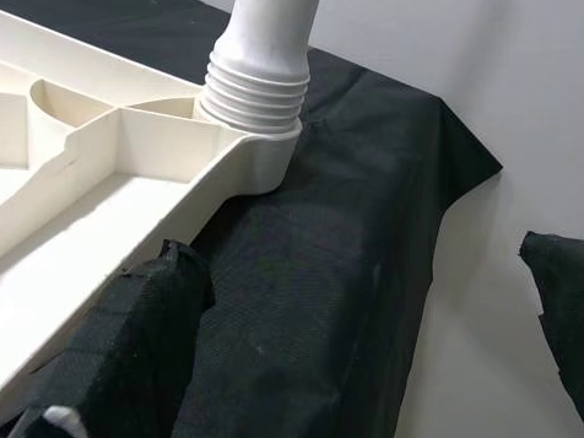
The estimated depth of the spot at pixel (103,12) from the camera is 18.9 inches.
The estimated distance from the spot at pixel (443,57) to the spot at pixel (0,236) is 17.5 inches.
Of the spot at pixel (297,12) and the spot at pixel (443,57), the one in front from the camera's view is the spot at pixel (297,12).
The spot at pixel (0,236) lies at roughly 8.3 inches from the camera.
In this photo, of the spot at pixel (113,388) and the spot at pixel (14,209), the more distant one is the spot at pixel (14,209).
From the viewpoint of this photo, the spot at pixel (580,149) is 19.6 inches away.
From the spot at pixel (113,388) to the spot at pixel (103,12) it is 19.2 inches.
